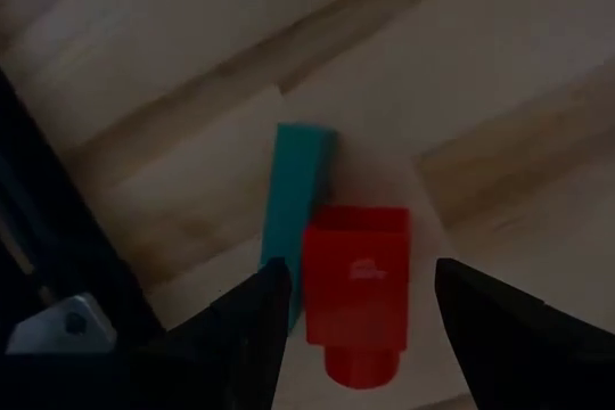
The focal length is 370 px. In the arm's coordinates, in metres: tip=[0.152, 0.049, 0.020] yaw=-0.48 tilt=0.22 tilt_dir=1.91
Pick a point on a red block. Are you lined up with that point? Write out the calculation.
Red block: pixel (357, 237)
Going straight down, the gripper lands at: (367, 272)
Gap right in the image ≈ -0.002 m
Gap up in the image ≈ 0.011 m
Image right, in the arm's axes = (cos(yaw), sin(yaw)) = (cos(-0.48), sin(-0.48)) = (0.887, -0.462)
Image up, in the arm's axes = (-sin(yaw), cos(yaw)) = (0.462, 0.887)
Move = gap right × image right + gap up × image up = -0.002 × (0.887, -0.462) + 0.011 × (0.462, 0.887) = (0.003, 0.011) m
New position = tip + move = (0.152, 0.049) + (0.003, 0.011) = (0.155, 0.060) m
Length of the move = √(0.003² + 0.011²) = 0.011 m
Lined up (within 0.02 m)? 0.011 < 0.02, so yes
